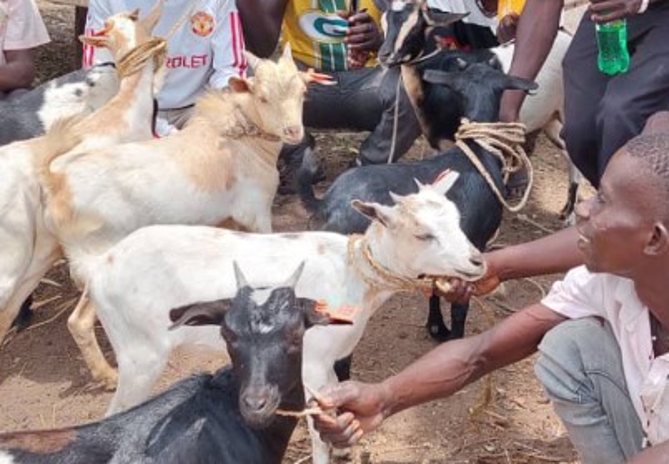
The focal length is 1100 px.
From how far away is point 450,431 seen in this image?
4.48 metres

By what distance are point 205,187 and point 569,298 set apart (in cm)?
220

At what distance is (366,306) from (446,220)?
0.50 metres

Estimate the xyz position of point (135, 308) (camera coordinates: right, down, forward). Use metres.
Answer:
(-0.75, 0.29, 4.11)

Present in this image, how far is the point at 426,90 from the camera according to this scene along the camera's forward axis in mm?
5998

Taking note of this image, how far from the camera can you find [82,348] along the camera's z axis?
469cm

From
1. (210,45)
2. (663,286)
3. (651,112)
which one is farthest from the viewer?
(210,45)

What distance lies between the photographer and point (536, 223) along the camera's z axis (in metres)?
6.64

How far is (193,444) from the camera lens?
307cm

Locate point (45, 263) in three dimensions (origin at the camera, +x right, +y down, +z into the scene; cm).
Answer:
(-130, 14, 493)

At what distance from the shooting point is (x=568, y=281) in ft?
10.8

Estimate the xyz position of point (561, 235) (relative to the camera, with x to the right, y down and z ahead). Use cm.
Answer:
(75, 1, 364)

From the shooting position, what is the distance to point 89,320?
4621 millimetres

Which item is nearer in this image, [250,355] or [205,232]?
[250,355]

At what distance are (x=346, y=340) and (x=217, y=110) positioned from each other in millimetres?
1658

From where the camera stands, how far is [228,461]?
3082mm

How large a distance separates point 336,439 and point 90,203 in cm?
209

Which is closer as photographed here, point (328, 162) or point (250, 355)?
point (250, 355)

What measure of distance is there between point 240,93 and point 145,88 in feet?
1.51

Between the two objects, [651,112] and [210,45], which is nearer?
[651,112]

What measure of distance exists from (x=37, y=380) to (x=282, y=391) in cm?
220

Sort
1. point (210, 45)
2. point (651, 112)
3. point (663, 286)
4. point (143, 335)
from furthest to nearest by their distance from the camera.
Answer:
1. point (210, 45)
2. point (651, 112)
3. point (143, 335)
4. point (663, 286)

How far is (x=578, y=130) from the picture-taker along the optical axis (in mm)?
5263
